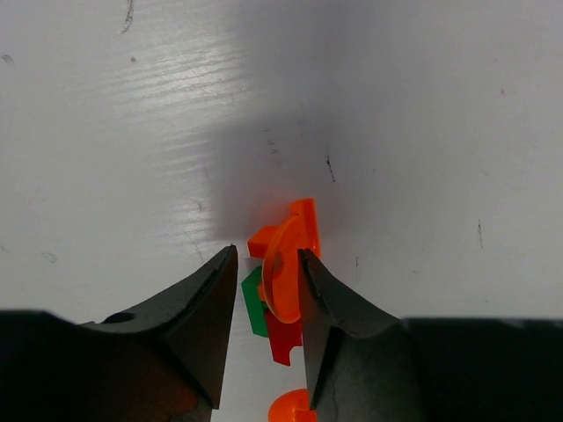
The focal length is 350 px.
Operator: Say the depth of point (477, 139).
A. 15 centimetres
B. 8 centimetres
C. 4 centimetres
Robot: A
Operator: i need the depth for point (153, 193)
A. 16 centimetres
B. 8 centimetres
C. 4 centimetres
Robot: A
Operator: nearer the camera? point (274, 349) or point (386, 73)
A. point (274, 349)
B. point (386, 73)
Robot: B
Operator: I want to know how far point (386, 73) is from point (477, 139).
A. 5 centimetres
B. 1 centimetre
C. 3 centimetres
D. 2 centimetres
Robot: A
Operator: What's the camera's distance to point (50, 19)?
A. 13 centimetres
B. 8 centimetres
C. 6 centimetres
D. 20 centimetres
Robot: A
